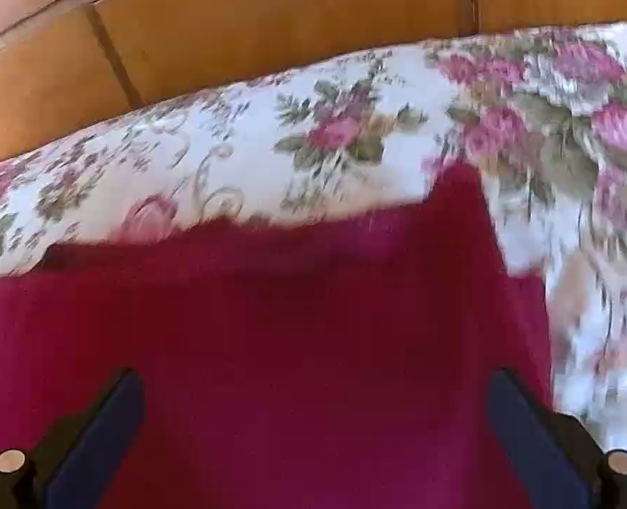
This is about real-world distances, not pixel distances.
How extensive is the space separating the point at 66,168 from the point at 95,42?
0.531 ft

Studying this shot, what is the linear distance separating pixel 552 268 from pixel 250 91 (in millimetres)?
277

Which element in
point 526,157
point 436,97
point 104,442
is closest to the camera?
point 104,442

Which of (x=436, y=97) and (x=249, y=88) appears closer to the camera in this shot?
(x=436, y=97)

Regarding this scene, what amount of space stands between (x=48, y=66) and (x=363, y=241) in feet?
1.494

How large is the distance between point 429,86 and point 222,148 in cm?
16.3

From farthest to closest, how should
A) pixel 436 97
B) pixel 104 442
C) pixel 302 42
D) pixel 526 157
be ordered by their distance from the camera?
pixel 302 42, pixel 436 97, pixel 526 157, pixel 104 442

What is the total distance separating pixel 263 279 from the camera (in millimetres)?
209

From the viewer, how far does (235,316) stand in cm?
20.0

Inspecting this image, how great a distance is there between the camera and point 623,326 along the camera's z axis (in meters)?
0.167

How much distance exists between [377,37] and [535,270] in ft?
1.067

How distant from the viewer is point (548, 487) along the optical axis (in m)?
0.073

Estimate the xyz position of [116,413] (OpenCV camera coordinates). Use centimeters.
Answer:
(-5.0, 4.0, 9.8)

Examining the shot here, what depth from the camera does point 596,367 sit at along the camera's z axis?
0.159 m

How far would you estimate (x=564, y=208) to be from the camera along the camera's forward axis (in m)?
0.222

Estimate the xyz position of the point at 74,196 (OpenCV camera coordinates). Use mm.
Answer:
(-197, -48, 321)

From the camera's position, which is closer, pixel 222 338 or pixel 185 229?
pixel 222 338

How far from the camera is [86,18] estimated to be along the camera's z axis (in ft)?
1.246

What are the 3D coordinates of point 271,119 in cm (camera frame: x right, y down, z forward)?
(-3.2, -10.2, 32.0)

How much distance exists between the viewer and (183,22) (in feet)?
1.303

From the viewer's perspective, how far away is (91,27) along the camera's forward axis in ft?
1.274

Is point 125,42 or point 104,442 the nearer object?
point 104,442
